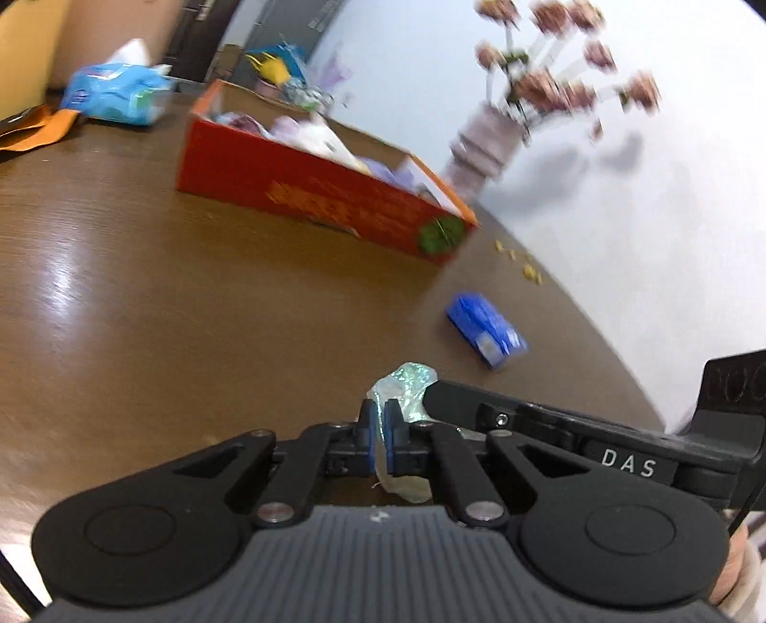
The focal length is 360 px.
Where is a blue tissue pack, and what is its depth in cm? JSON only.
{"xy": [486, 330], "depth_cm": 31.6}
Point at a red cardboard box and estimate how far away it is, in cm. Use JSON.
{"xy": [306, 191], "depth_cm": 30.7}
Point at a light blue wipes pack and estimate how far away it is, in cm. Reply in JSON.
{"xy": [114, 94], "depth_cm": 26.1}
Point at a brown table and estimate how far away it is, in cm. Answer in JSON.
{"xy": [143, 287], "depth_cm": 18.0}
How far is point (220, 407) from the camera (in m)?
0.158
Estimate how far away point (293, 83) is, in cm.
191.2
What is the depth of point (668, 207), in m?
0.552
